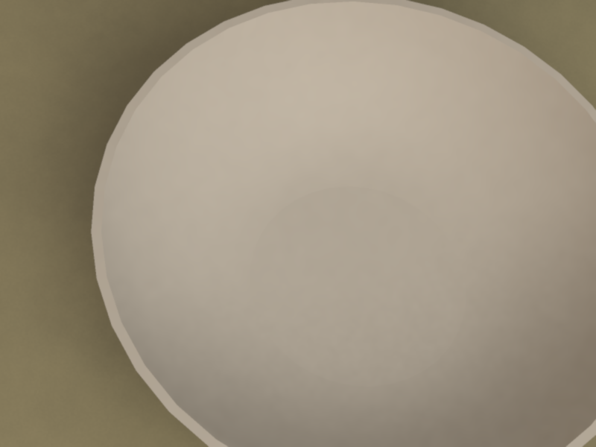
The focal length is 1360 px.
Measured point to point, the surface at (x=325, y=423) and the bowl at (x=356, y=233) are 7.1 cm apart.
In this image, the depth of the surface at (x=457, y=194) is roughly 47.7 cm.
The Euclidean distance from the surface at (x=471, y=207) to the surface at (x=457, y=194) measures 0.7 cm.
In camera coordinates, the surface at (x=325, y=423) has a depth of 42.9 cm.
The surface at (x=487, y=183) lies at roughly 47.4 cm from the camera.
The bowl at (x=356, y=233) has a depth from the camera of 46.6 cm.
